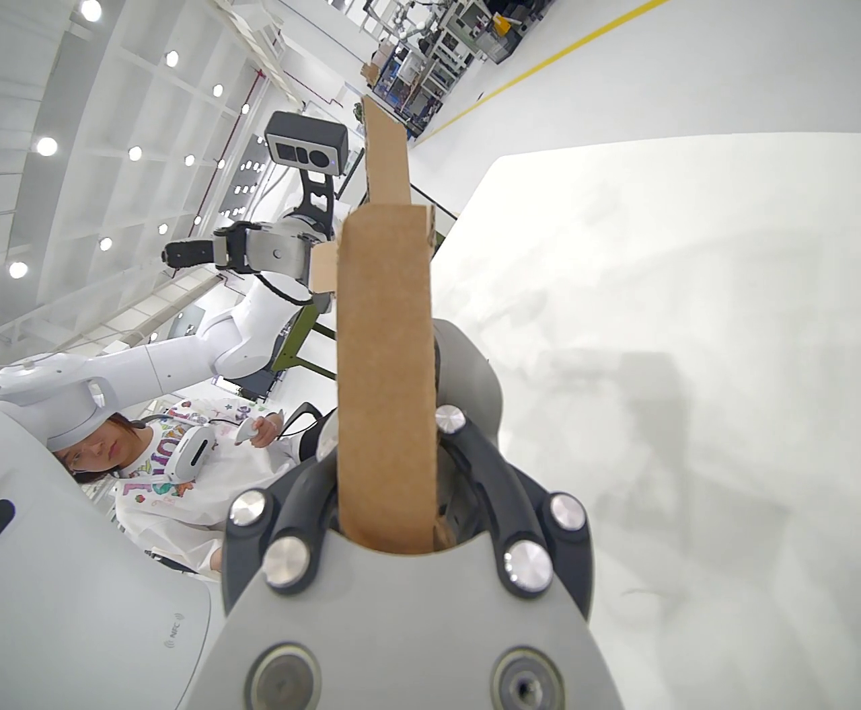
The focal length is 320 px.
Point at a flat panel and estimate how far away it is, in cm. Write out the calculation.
Position in the image: (384, 376)
Opposite edges: (336, 327), (432, 324)
Span in pixels = sqrt((432 - 336)^2 + (327 - 324)^2) = 96 px
True span ≈ 2.3 cm
Distance from the camera = focal length * true span / span in pixels = 320 * 2.3 / 96 = 7.7 cm
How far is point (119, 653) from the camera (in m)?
0.293
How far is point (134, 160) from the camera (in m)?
4.188
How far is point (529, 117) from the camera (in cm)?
185.5
